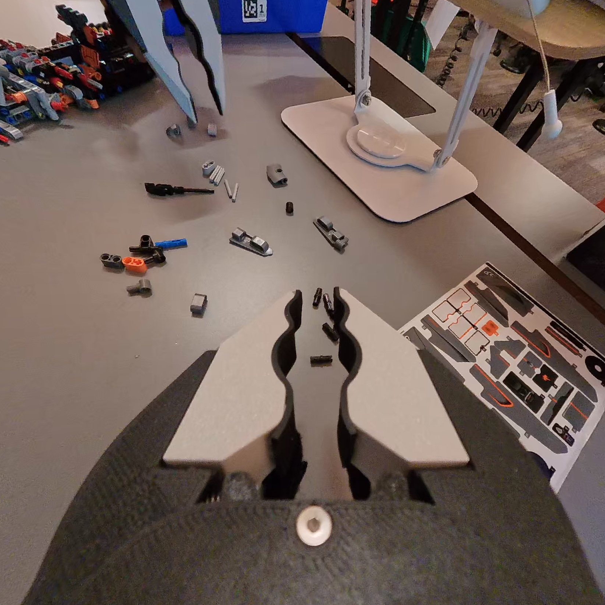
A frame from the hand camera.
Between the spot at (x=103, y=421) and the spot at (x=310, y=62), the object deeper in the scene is the spot at (x=310, y=62).
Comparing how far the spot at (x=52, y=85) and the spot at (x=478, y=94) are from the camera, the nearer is the spot at (x=52, y=85).
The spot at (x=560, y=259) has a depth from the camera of 31.4 centimetres.
